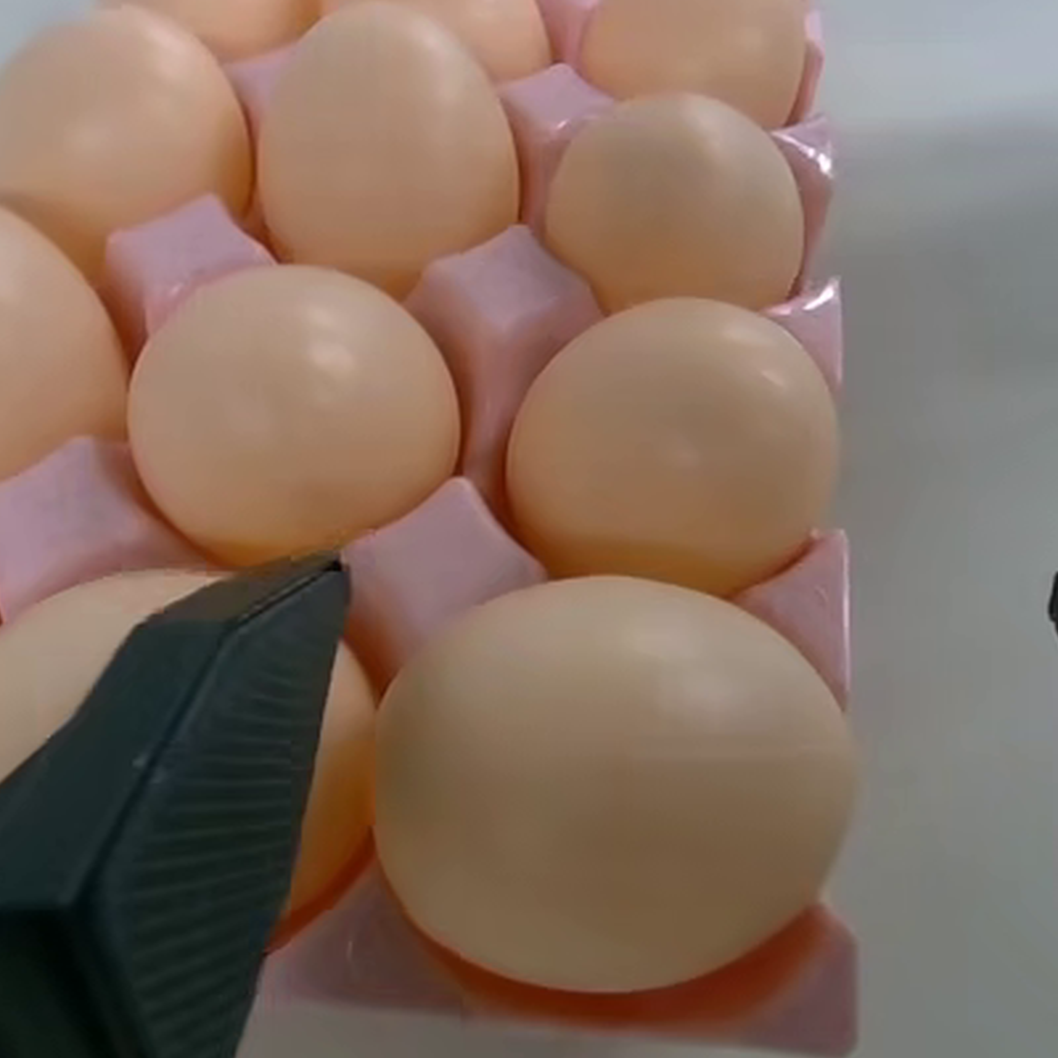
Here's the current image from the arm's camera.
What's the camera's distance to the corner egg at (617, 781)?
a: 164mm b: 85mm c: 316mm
b: 85mm
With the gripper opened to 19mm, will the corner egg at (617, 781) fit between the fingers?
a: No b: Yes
a: No
